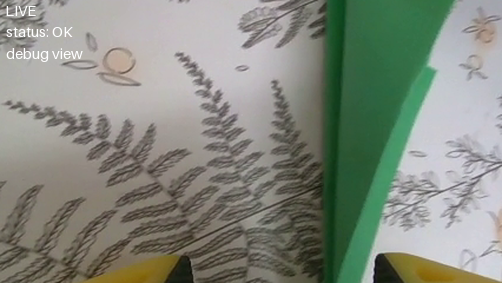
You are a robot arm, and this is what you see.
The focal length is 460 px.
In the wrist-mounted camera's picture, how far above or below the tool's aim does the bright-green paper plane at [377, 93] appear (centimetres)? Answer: 2.3 cm up.
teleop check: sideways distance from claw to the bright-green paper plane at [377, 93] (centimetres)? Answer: 2.4 cm right.
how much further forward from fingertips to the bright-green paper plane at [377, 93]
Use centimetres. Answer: Around 3.8 cm.
